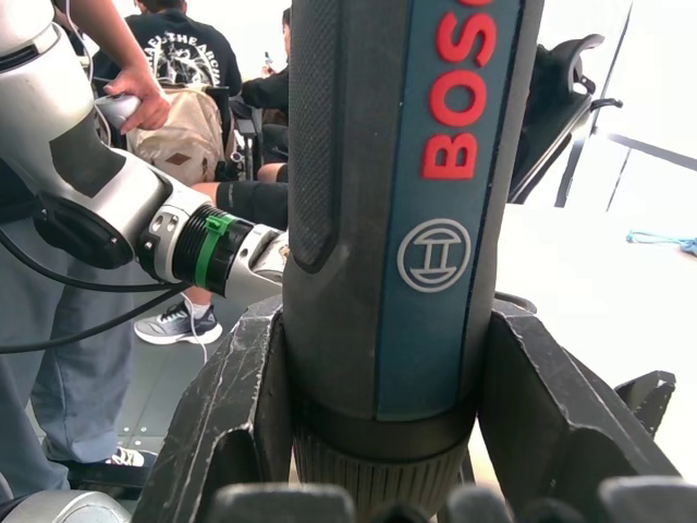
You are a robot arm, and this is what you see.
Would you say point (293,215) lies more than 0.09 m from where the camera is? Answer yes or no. no
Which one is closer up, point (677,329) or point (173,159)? That's point (677,329).
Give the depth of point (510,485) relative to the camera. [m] It's roughly 0.071 m from the lens.
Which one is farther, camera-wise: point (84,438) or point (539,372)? I think point (84,438).
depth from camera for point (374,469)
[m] That's 0.076 m.
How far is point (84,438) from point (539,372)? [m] Roughly 1.008 m in a straight line.
